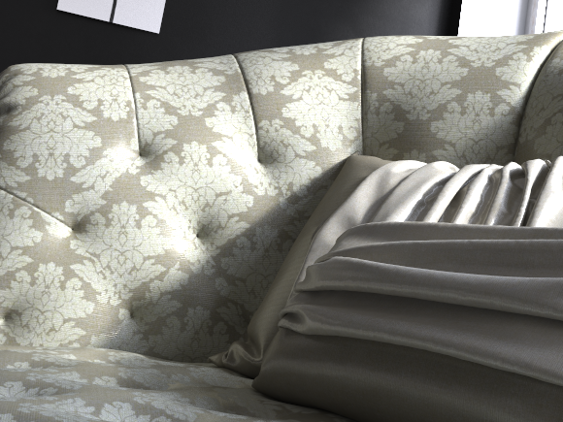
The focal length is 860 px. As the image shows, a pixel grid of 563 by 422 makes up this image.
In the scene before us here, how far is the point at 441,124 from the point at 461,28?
7.48 ft

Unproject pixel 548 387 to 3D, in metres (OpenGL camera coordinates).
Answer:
(0.21, -0.14, -0.67)

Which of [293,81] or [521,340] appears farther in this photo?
[293,81]

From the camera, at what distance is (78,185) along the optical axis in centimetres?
145

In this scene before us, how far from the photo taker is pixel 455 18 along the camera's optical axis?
3700mm

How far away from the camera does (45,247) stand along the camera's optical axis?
1.42m

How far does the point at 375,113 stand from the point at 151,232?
0.46 meters

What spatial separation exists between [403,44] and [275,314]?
0.68 metres

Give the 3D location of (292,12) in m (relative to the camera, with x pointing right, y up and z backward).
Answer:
(0.05, 0.82, -3.56)

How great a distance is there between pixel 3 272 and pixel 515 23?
2892 mm

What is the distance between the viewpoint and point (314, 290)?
0.97m

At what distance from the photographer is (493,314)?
76cm

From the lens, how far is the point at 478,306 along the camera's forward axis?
762mm

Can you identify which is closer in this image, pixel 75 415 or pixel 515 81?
pixel 75 415

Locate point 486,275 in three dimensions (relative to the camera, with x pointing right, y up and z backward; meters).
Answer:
(0.18, -0.06, -0.77)

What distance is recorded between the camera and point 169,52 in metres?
3.41

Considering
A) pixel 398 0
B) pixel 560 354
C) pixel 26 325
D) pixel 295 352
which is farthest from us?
pixel 398 0

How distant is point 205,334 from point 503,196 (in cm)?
56

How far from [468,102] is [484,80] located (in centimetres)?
5

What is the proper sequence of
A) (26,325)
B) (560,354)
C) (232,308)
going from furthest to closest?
(232,308) → (26,325) → (560,354)

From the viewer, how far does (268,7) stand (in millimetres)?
3531

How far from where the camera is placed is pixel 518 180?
4.03 feet

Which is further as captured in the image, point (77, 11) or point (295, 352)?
point (77, 11)
